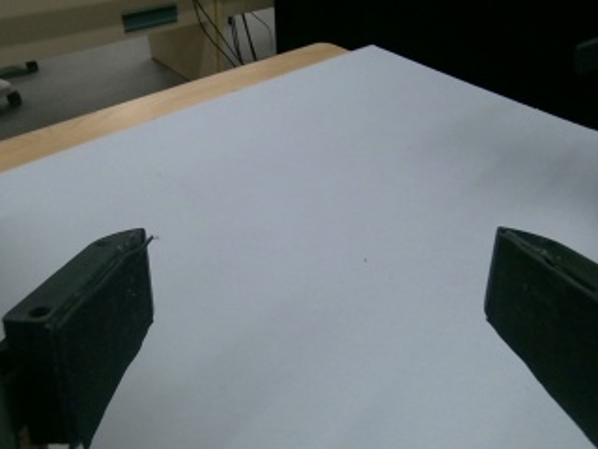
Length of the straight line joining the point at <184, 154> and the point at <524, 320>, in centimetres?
Around 37.3 centimetres.

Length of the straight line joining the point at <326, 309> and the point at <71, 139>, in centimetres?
Around 35.5 centimetres.

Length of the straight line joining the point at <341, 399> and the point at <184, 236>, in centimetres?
Around 17.3 centimetres.

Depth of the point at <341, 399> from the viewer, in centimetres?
24.0 centimetres, roughly.

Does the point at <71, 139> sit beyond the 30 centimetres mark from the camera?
Yes

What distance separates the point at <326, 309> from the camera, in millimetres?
Maybe 286 millimetres.

